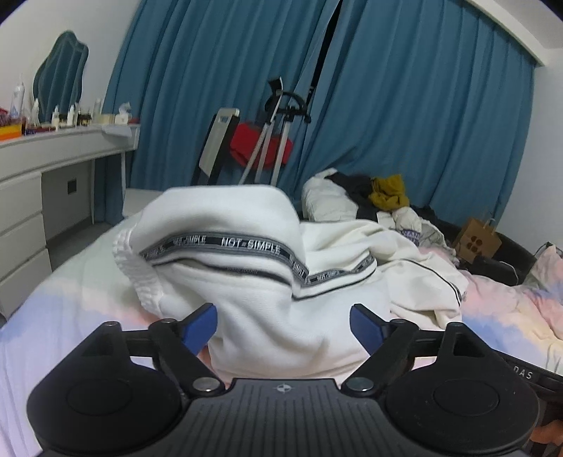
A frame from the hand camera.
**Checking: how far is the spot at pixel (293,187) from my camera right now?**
about 167.7 cm

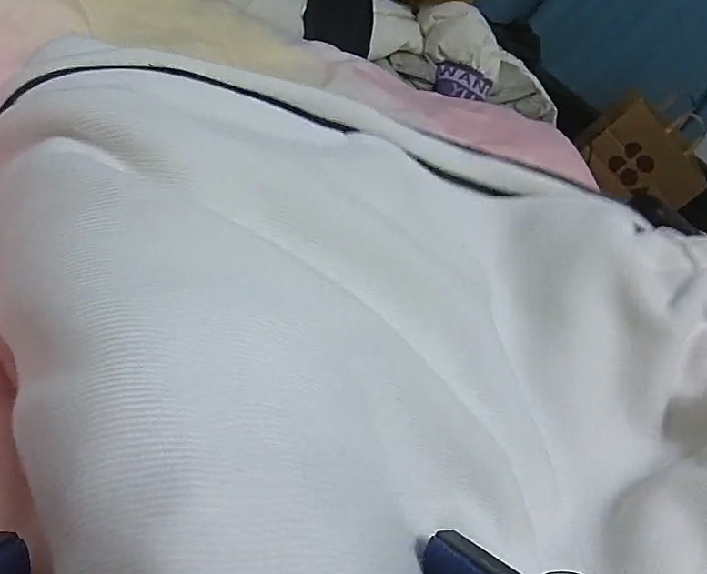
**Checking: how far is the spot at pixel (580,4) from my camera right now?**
about 170.6 cm

